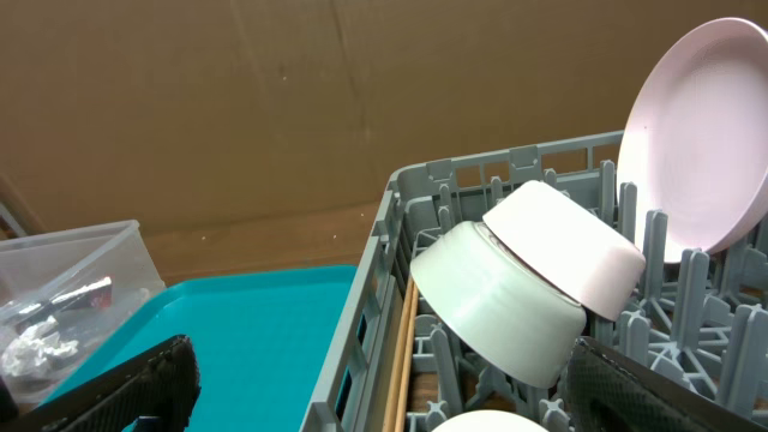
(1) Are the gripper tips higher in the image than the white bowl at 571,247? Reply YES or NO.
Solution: NO.
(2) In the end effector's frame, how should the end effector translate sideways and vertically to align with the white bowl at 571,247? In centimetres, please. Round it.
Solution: Right: 12 cm; down: 5 cm.
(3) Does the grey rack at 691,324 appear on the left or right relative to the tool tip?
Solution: Right.
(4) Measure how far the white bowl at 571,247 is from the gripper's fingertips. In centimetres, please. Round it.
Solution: 19 cm.
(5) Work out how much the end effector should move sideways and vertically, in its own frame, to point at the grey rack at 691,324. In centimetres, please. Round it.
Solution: Right: 20 cm; down: 10 cm.
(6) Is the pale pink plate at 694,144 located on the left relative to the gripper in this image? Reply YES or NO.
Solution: NO.
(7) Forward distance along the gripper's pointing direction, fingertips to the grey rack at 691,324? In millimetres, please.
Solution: 128 mm.
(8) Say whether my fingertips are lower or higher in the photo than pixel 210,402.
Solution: Higher.
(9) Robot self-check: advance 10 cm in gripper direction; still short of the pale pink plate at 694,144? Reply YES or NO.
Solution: YES.
